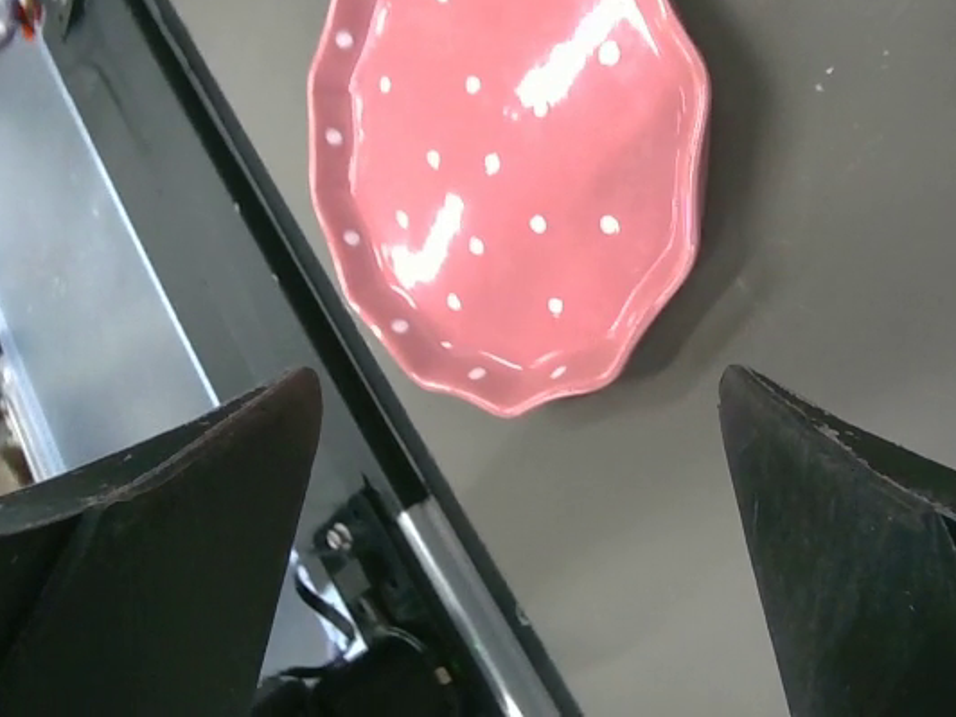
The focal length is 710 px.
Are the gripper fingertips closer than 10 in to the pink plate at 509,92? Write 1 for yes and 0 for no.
1
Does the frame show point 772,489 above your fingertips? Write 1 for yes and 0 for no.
0
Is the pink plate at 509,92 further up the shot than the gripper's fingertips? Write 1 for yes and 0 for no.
1
